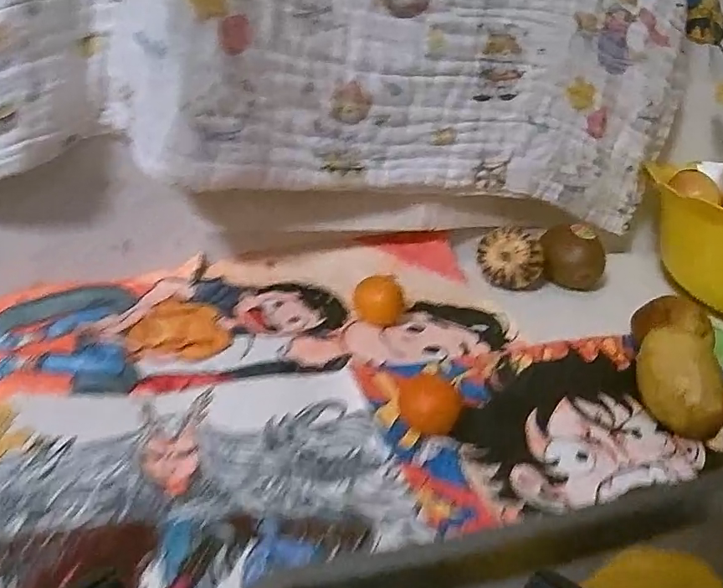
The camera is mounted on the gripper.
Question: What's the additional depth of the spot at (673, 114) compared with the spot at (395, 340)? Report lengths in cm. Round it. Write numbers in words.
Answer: Ten centimetres

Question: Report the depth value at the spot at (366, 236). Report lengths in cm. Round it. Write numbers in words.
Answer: Fifty centimetres

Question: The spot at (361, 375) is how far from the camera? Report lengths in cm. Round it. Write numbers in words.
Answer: Thirty-six centimetres

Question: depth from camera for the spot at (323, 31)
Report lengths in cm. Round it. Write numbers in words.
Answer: Forty centimetres

